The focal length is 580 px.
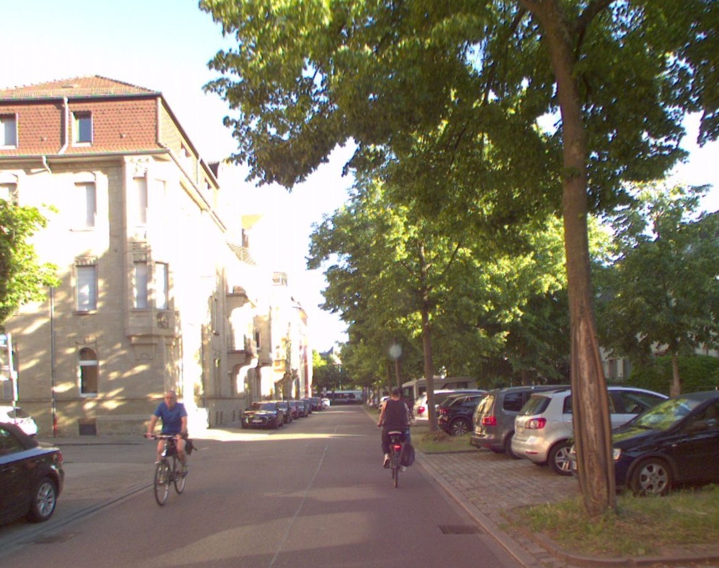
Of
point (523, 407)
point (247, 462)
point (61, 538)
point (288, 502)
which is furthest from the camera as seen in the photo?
point (247, 462)

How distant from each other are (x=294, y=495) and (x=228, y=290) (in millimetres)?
29594

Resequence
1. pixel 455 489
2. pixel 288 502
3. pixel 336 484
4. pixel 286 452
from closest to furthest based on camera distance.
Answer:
pixel 288 502
pixel 455 489
pixel 336 484
pixel 286 452

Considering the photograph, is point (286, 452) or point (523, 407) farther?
point (286, 452)

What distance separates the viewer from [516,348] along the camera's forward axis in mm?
26623

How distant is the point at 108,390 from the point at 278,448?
11048 mm

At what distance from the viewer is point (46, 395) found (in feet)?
78.6

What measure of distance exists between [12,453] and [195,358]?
23438 mm

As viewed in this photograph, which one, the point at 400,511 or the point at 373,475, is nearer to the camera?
the point at 400,511

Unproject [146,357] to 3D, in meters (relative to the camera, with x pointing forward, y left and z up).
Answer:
(24.50, 9.15, -3.13)

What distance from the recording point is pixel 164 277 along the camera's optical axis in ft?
83.5

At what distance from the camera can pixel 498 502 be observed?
25.7ft

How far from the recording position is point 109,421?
2395 cm

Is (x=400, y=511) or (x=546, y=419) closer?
(x=400, y=511)

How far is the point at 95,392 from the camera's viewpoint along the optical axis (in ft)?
80.1

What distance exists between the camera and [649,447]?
8139mm

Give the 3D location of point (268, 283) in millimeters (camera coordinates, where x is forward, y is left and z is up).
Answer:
(47297, 7393, -123)

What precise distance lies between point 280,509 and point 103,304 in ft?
65.4

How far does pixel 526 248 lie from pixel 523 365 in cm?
1871

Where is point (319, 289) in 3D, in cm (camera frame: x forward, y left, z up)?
(3261, 226, -43)

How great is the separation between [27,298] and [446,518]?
13.3 meters

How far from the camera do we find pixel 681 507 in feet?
20.8

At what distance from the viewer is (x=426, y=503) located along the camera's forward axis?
8.11 m
